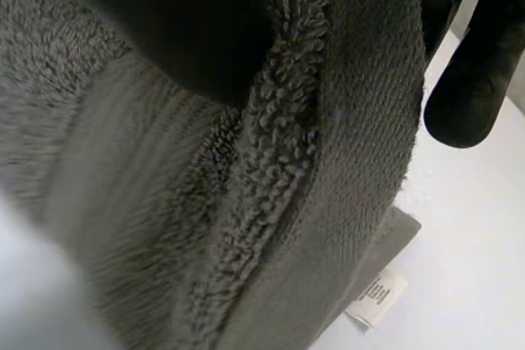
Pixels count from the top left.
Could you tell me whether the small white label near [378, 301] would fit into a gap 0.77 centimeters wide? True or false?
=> false
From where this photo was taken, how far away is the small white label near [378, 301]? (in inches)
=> 10.4
